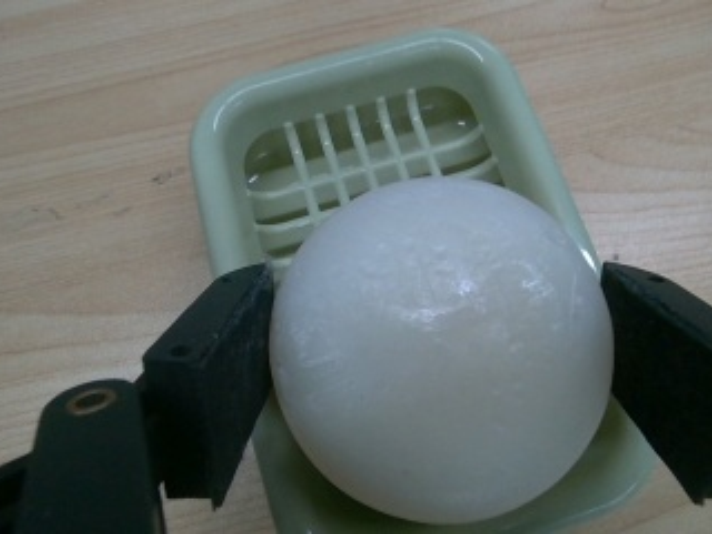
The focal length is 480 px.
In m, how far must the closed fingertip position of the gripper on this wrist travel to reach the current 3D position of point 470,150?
0.045

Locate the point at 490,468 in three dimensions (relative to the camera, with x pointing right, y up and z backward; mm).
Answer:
(20, -29, -69)

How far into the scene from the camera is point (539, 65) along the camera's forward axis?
0.510 feet

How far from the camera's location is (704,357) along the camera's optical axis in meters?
0.066

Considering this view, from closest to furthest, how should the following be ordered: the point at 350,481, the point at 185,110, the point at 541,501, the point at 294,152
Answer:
the point at 350,481 < the point at 541,501 < the point at 294,152 < the point at 185,110

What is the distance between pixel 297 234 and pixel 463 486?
0.080 meters

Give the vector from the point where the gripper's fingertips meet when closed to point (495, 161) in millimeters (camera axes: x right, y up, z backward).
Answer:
(20, 35, -13)

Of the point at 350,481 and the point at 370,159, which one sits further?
the point at 370,159

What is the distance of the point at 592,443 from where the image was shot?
0.314 ft

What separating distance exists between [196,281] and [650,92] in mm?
155

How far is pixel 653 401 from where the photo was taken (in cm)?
7.7

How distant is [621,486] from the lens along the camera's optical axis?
0.308 ft

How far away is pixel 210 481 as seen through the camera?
6.9 cm

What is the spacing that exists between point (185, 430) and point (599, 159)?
0.139 m

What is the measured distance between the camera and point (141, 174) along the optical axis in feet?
0.503

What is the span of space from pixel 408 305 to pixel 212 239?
59 millimetres

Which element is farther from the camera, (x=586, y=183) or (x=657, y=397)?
(x=586, y=183)

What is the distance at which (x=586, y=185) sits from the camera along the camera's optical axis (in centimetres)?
14.5

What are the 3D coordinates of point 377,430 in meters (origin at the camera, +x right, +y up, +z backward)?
(0.003, -0.024, -0.070)

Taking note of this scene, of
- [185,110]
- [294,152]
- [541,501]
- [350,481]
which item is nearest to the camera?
[350,481]

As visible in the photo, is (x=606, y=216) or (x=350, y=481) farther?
(x=606, y=216)

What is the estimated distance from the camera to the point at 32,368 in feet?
0.461

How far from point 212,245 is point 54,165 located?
8.0 centimetres

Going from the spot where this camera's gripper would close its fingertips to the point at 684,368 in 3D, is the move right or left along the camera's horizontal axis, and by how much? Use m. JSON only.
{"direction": "right", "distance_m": 0.033}

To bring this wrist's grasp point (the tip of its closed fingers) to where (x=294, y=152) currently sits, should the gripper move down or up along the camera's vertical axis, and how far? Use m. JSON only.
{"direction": "up", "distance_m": 0.039}

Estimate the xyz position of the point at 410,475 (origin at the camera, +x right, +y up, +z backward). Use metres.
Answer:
(0.008, -0.030, -0.070)

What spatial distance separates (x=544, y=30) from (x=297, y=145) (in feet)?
0.315
